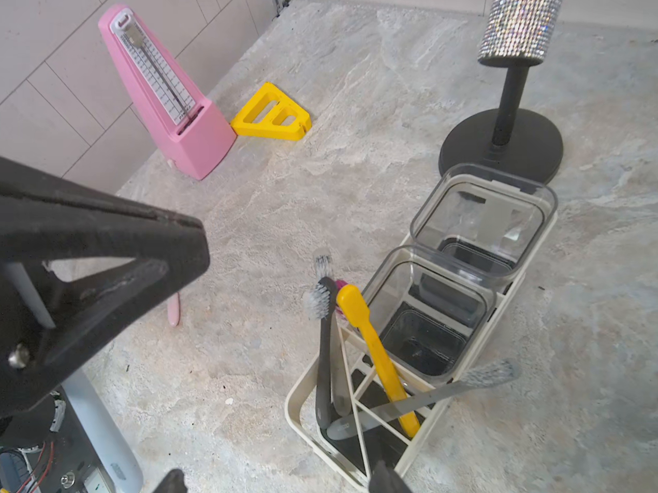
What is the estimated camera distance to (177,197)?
0.536 metres

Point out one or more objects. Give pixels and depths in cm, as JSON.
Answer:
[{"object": "toothbrush holder", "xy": [297, 414], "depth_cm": 23.3}, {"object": "yellow brush", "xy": [377, 355], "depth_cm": 21.2}, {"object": "pink metronome", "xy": [175, 112], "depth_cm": 48.2}, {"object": "pale toothbrush", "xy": [389, 411], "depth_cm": 24.0}]

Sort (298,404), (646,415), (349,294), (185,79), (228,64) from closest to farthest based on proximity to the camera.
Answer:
(349,294) < (298,404) < (646,415) < (185,79) < (228,64)

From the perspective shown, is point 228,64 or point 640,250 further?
point 228,64

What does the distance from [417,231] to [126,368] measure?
375mm

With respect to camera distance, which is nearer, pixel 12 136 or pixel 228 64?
pixel 12 136

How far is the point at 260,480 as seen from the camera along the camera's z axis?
307 mm

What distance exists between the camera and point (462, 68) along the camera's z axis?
523 mm

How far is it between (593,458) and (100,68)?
2.538ft

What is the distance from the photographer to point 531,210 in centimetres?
28.6

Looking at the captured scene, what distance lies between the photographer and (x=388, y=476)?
8.6cm

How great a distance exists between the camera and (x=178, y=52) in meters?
0.653

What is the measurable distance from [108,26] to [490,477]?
0.578 m

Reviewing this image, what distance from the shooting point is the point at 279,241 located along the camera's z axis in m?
0.447

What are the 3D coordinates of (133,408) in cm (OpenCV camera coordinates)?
(-23.2, 17.9, 36.9)

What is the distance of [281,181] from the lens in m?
0.499

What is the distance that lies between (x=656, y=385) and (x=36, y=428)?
1.947 ft

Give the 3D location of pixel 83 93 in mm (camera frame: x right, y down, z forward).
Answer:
(-411, -237, 556)
